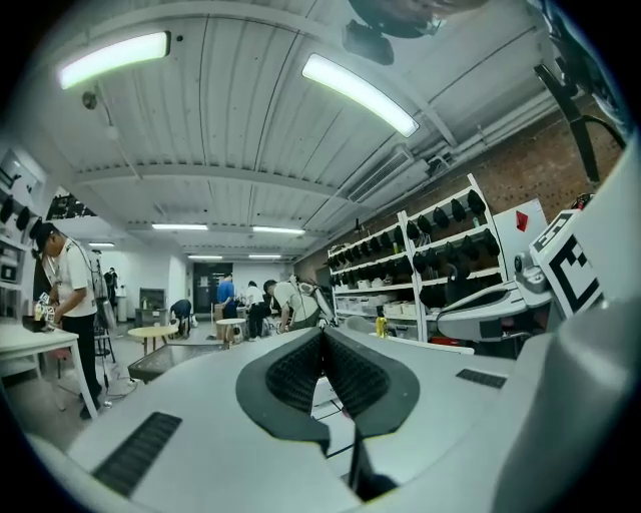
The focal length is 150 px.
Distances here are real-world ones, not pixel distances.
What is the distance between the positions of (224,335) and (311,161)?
13.846 feet

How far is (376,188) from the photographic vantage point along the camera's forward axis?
2459mm

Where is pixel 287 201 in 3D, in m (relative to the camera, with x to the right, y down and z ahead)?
(-0.665, -1.120, 3.107)

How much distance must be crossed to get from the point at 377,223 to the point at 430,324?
2.226 m

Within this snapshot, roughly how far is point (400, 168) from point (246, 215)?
332.8 centimetres

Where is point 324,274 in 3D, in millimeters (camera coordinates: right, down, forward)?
(146, 592, 4467)

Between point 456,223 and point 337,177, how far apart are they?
2091 mm

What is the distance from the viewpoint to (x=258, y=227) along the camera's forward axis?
3236 mm

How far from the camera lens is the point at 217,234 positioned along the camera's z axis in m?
4.052

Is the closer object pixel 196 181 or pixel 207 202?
pixel 196 181

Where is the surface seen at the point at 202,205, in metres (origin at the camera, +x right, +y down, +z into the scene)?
(-2.449, -1.019, 2.656)

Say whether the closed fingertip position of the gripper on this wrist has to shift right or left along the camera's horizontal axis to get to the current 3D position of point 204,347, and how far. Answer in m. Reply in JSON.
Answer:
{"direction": "left", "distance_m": 1.021}

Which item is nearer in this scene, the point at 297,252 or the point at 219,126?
the point at 219,126

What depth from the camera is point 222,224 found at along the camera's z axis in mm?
3606

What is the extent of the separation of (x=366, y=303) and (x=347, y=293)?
850mm

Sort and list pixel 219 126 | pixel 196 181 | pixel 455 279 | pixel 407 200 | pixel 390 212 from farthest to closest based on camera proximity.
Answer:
pixel 390 212, pixel 407 200, pixel 196 181, pixel 219 126, pixel 455 279

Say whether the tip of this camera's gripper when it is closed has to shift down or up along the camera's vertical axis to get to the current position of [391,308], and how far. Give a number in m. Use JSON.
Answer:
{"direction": "down", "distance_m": 0.769}

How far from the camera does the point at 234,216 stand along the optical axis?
334.3 cm

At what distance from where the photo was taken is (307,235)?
183.55 inches

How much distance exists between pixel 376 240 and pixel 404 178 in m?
1.134

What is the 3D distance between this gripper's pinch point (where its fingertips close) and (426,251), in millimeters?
2087

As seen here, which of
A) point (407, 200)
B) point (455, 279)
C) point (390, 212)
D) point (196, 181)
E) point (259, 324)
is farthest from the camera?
point (259, 324)

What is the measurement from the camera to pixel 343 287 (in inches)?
126.38

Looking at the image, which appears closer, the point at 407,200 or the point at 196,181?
the point at 196,181

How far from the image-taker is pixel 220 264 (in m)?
5.095

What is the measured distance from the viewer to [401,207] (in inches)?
105.68

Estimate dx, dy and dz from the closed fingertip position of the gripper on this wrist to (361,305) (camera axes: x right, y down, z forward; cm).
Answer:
(73.2, 84.7, 243.6)
